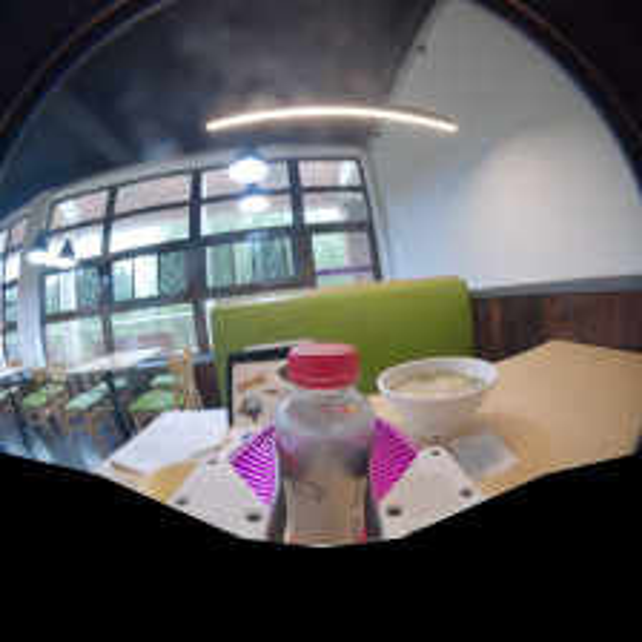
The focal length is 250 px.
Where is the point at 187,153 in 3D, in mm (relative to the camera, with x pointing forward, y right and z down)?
(2264, -1701, -2098)

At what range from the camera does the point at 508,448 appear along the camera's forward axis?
0.233 meters

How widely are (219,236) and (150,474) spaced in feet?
9.770

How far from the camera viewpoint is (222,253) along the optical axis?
273.0 cm

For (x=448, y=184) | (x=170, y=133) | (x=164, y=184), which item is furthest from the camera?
(x=164, y=184)

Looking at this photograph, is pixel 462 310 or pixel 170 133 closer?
pixel 462 310

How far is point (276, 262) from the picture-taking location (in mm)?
2877

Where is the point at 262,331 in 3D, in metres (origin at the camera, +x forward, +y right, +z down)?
(1.057, -0.260, 0.049)

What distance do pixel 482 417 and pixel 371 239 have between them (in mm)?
3019

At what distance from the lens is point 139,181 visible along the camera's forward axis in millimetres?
2266

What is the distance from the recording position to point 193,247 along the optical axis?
261.6 cm

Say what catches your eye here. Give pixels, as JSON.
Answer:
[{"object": "water bottle", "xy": [325, 437]}, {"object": "table", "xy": [574, 388]}, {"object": "white bowl", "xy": [437, 394]}]

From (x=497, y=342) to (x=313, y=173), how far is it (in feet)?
9.800

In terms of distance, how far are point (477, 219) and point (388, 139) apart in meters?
1.640

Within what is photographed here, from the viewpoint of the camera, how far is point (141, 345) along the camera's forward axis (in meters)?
2.462

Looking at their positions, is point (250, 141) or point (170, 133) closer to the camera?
point (170, 133)

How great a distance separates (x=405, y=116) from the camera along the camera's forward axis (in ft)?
2.611

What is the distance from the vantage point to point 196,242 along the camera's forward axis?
2619mm
